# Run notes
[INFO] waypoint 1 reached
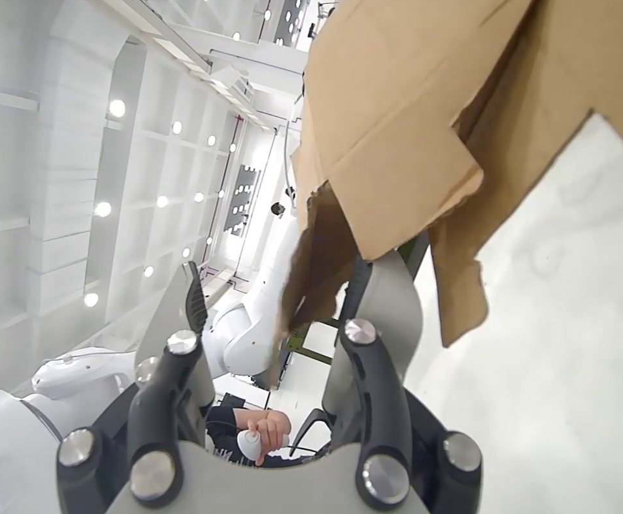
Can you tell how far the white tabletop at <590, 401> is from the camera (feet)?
Roughly 0.7 feet
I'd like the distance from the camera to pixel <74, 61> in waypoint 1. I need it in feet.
Roughly 11.1 feet
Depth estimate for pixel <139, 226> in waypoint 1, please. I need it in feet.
Roughly 16.4 feet
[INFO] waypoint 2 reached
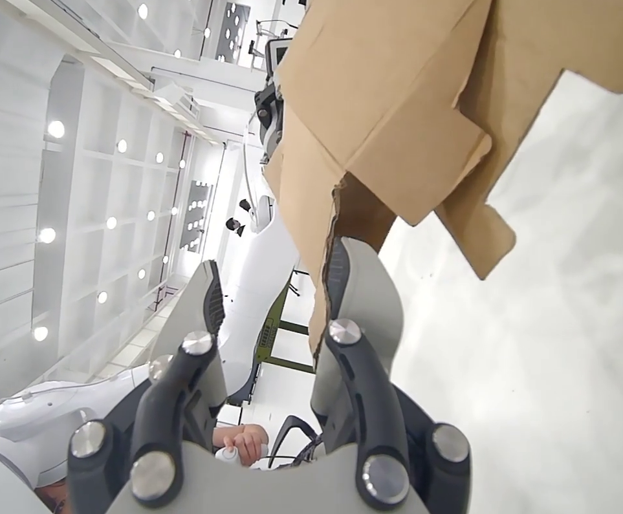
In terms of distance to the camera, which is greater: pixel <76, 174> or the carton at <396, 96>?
Pixel <76, 174>
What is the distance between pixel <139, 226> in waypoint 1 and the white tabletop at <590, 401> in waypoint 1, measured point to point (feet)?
Roughly 18.9 feet
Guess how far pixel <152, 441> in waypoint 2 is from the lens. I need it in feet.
Roughly 0.2 feet
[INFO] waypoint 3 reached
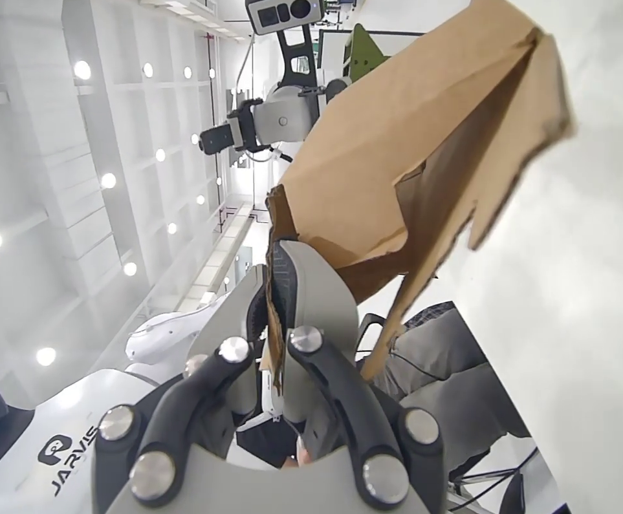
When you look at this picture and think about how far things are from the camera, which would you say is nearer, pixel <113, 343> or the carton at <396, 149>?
The carton at <396, 149>
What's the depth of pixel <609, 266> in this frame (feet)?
Roughly 0.9 feet
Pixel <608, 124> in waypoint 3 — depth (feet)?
Roughly 0.9 feet
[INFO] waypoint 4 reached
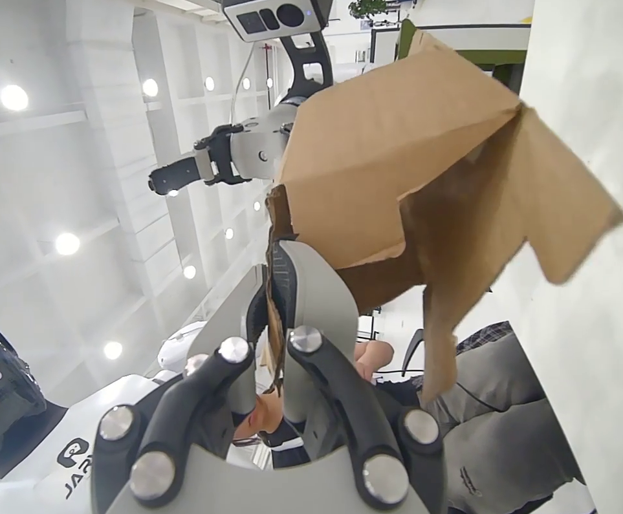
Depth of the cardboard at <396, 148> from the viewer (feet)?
Roughly 0.4 feet
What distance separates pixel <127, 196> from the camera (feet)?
Roughly 13.0 feet
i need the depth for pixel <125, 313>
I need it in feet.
Roughly 13.5 feet
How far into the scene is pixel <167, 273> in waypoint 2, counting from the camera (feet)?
Roughly 21.8 feet
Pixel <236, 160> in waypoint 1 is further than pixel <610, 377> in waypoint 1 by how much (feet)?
Roughly 22.1 feet
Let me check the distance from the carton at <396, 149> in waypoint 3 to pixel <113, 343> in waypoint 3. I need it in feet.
Roughly 17.8 feet
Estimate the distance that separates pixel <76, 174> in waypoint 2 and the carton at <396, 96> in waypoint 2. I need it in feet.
Roughly 17.9 feet
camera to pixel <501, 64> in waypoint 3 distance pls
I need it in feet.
Roughly 0.3 feet
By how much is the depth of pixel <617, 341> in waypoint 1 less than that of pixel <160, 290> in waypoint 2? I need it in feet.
20.9 feet
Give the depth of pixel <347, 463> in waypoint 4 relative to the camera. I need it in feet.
Roughly 0.2 feet
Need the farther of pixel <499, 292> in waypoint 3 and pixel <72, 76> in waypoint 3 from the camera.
Pixel <72, 76> in waypoint 3
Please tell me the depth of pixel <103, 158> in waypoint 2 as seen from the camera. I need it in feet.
Roughly 15.0 feet
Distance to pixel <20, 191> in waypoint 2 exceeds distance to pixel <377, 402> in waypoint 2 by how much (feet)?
Roughly 10.9 feet
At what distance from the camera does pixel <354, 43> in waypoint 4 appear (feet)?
Roughly 16.5 feet
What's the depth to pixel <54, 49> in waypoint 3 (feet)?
Roughly 10.9 feet
